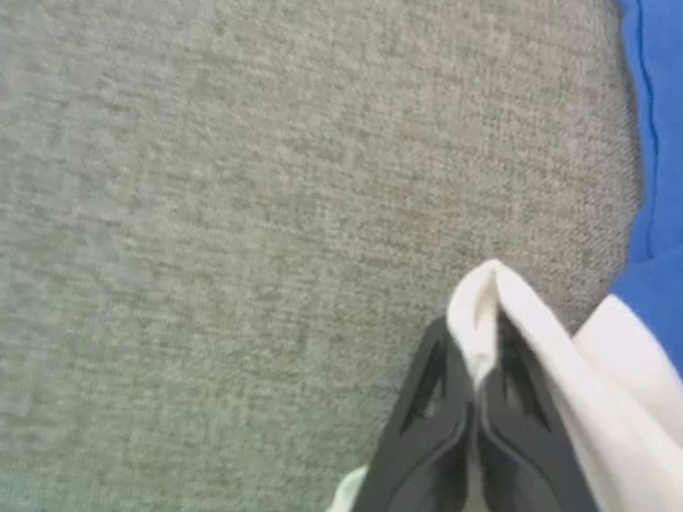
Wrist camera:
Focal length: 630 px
Question: Distance of pixel (266, 220) from the lens (mm)? Tell me briefly.
Answer: Roughly 104 mm from the viewpoint.

Question: From where the camera is, is pixel (620, 55) the more distant one compared to pixel (149, 449)? Answer yes or no.
Answer: Yes.

Question: I'm trying to figure out if pixel (527, 415) or pixel (3, 44) is closer to the camera. Which? Tell me briefly.
Answer: Pixel (527, 415) is nearer the lens.

Question: Estimate the camera's range to pixel (179, 182). Report lengths in mm. Tell me briefly.
Answer: That's 104 mm.

Question: What's the depth to pixel (417, 110) (mm)? Tell me briefly.
Answer: Somewhere near 112 mm.

